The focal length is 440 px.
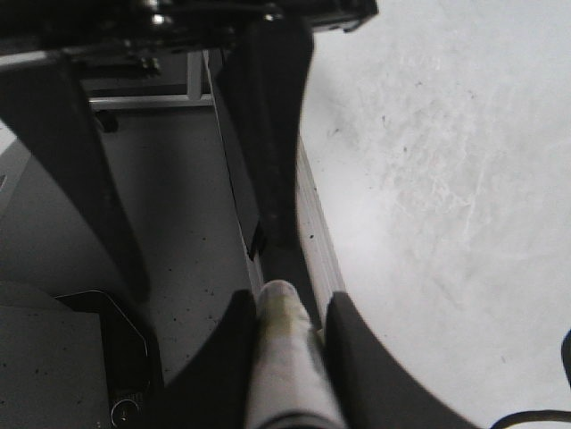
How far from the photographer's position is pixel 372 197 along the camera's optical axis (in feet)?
0.841

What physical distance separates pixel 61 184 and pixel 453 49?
214 millimetres

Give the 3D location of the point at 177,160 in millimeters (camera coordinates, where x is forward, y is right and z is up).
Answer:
(1231, -312, 125)

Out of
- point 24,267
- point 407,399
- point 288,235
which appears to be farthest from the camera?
point 24,267

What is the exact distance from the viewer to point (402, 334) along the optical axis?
23.1 cm

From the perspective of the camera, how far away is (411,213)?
0.241 m

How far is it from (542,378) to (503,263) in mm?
51

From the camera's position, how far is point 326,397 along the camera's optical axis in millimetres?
72

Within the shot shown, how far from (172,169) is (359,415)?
121.0 centimetres

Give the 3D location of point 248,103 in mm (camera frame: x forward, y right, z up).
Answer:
(137, -13, 32)

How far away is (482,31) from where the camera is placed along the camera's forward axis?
23.6 centimetres

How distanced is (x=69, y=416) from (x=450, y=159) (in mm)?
641

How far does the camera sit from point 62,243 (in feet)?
3.674

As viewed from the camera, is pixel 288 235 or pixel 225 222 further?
pixel 225 222

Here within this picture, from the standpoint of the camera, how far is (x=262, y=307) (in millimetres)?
113

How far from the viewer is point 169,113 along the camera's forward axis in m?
1.287

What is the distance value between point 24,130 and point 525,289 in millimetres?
204

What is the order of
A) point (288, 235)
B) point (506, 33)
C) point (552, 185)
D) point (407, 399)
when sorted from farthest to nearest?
point (506, 33), point (552, 185), point (288, 235), point (407, 399)

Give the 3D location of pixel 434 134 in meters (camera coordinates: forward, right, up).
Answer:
(0.241, 0.080, 0.039)

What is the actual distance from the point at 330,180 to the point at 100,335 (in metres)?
0.696

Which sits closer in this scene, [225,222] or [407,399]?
[407,399]

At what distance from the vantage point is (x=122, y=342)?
36.97 inches

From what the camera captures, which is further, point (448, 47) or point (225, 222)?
point (225, 222)
